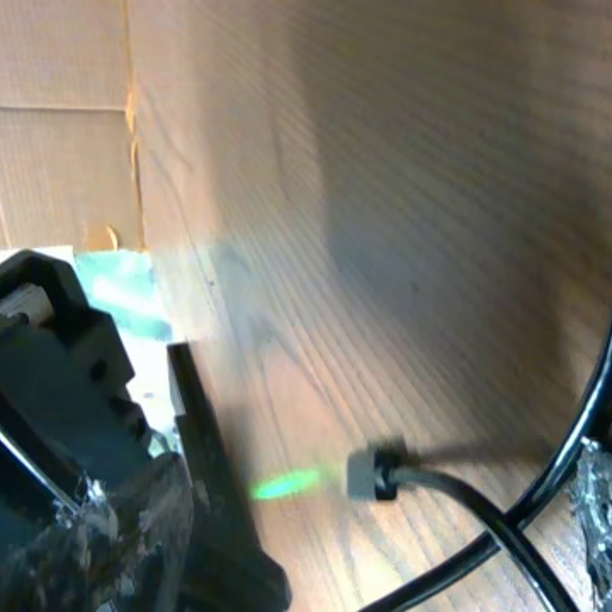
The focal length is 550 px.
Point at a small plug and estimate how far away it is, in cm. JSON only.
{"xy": [369, 464], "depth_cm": 16.9}
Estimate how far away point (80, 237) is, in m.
0.819
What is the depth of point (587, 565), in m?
0.093
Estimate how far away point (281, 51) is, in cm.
20.6
